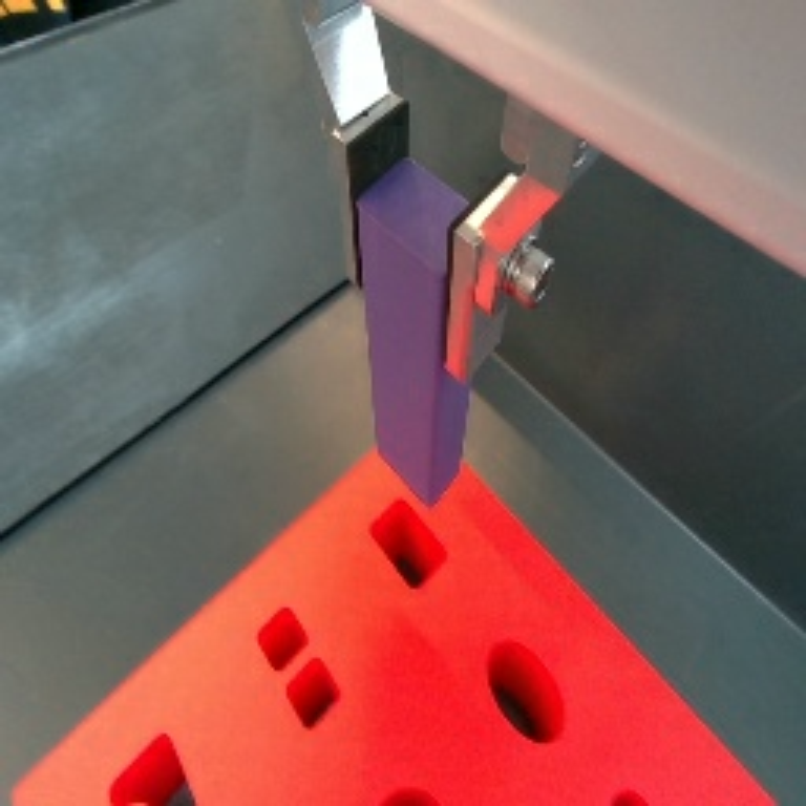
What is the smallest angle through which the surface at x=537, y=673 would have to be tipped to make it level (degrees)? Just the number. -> 84
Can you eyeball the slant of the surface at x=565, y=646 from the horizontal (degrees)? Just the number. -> 1
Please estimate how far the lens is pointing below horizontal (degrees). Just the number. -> 50
